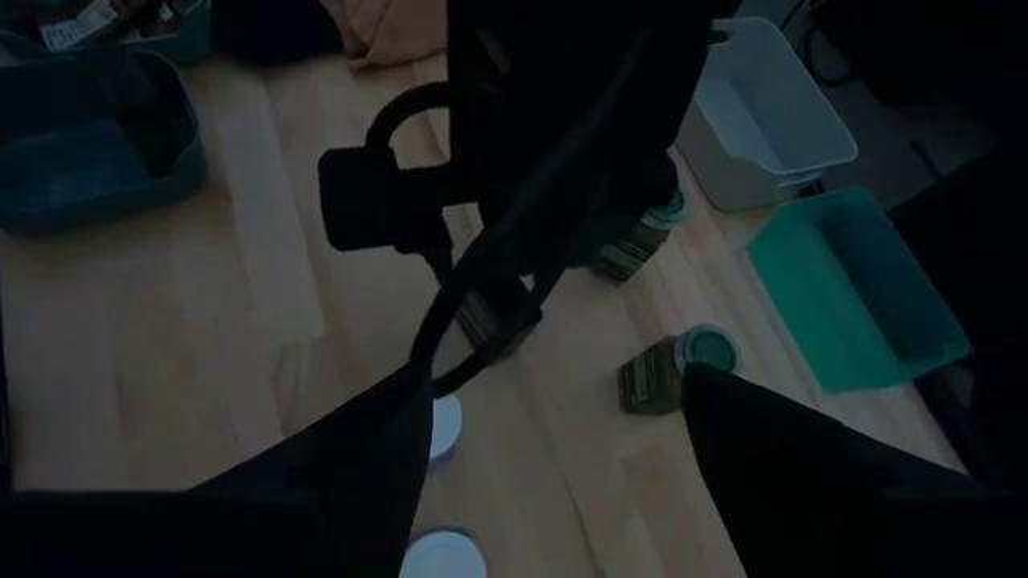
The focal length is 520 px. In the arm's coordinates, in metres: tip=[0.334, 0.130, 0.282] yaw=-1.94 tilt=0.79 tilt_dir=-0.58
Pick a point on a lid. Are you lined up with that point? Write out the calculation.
Lid: at (444, 554)
Where the gripper would land if lowered straight down: (449, 478)
Error right in the image ≈ -0.009 m
Error up in the image ≈ -0.043 m
Image right, in the arm's axes = (cos(yaw), sin(yaw)) = (cos(-1.94), sin(-1.94)) = (-0.361, -0.933)
Image up, in the arm's axes = (-sin(yaw), cos(yaw)) = (0.933, -0.361)
Move = error right * image right + error up * image up = -0.009 * (-0.361, -0.933) + (-0.043) * (0.933, -0.361) = (-0.037, 0.024) m
New position = tip + move = (0.334, 0.130) + (-0.037, 0.024) = (0.297, 0.154) m
Distance to move = sqrt((-0.037)^2 + 0.024^2) = 0.044 m
Lined up (within 0.02 m)? 0.044 >= 0.02, so no
